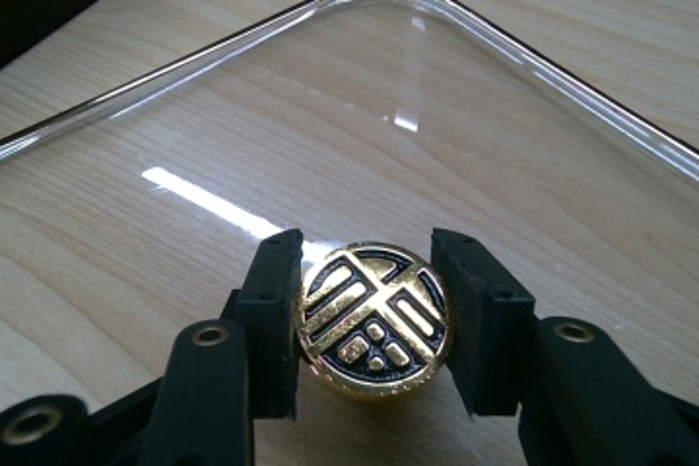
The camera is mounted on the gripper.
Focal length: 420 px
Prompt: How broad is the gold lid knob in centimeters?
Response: approximately 2.9 cm

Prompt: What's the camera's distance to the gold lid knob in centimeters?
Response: approximately 7.7 cm

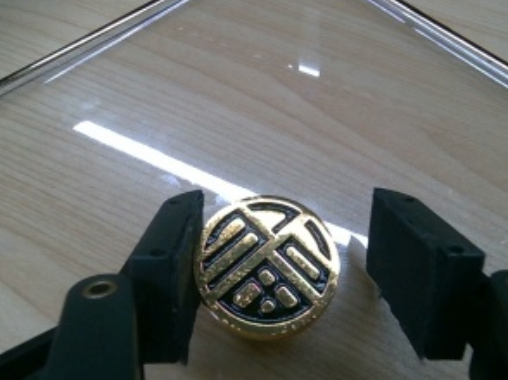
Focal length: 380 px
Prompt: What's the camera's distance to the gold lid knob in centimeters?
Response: approximately 8.2 cm

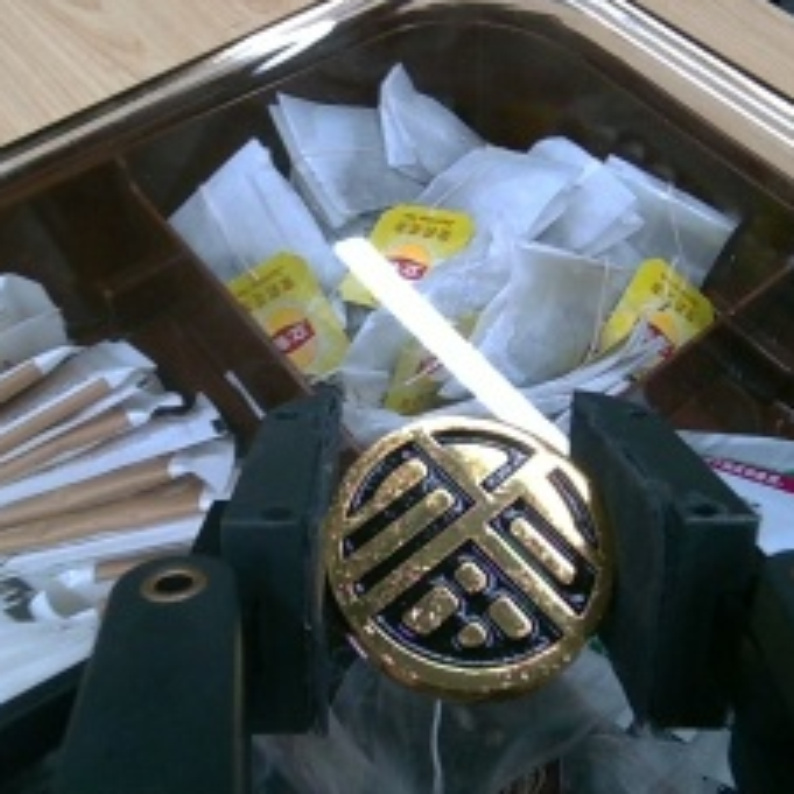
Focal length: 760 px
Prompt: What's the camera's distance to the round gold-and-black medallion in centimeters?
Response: approximately 8.1 cm

